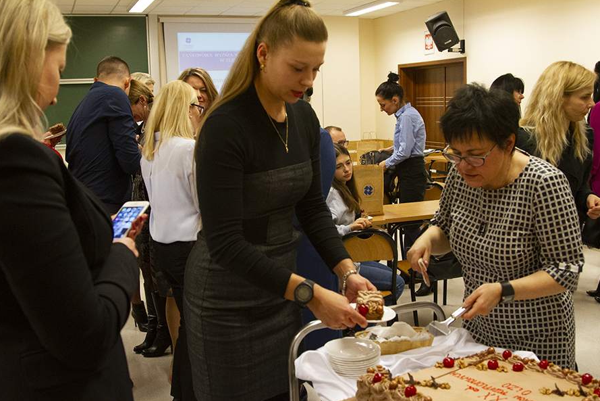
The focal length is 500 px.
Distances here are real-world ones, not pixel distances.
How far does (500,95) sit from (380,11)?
9136 mm

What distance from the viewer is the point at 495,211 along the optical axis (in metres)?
1.52

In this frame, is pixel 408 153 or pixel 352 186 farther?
pixel 408 153

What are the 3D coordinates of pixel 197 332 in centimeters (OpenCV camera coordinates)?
(-31, 40, 151)

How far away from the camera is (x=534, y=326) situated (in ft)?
4.90

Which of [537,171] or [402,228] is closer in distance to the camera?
[537,171]

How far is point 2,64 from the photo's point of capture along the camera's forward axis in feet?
2.64

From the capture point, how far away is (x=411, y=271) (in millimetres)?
3428

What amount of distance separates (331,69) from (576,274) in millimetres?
9296

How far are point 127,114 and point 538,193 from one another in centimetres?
260

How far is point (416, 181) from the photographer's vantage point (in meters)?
5.39

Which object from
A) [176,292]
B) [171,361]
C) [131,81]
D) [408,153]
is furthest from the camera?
[408,153]

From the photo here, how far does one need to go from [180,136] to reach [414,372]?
66.4 inches

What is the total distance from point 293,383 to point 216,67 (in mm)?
8900

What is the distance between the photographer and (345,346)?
1.39 meters

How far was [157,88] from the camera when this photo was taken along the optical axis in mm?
9243

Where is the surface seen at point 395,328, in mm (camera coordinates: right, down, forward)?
(284, 383, 1491)

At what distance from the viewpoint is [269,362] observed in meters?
1.54

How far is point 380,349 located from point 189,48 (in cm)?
889

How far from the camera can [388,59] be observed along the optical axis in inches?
416

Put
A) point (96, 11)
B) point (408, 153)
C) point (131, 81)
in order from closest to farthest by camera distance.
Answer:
point (131, 81), point (408, 153), point (96, 11)

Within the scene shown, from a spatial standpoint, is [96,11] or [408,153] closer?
[408,153]

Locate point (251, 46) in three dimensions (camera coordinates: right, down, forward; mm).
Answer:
(-138, -434, 1416)
